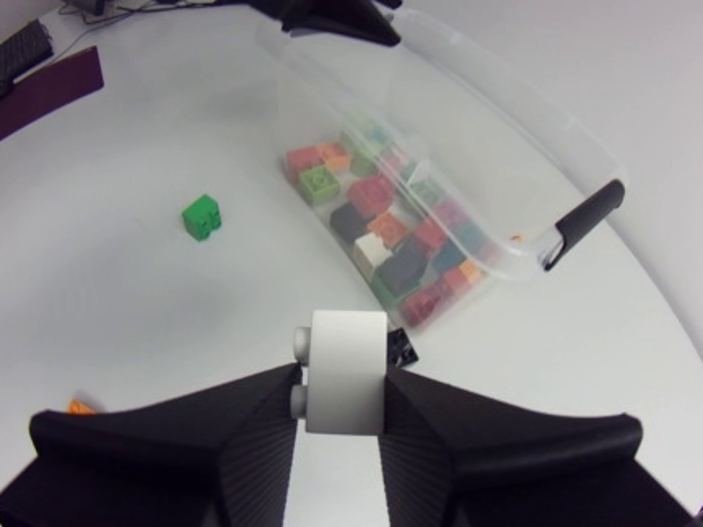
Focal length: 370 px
the white brick width - 0.02 m
max dimension of the white brick - 0.03 m
